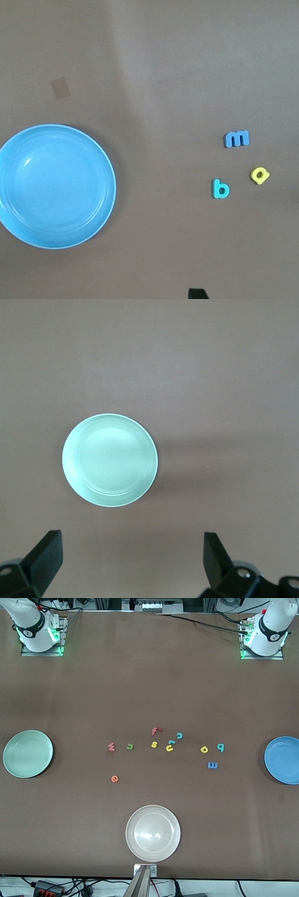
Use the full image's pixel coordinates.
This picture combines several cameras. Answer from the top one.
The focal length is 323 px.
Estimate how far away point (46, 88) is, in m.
0.500
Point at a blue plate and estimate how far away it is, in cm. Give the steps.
Pixel: (52, 186)
Edges: (52, 124), (52, 248)
Span in pixels = 248 - 124 = 124 px
Real span ~ 19.7 cm
Depth = focal length * real span / span in pixels = 323 * 19.7 / 124 = 51.3 cm
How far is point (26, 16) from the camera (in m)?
0.484
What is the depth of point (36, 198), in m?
0.521
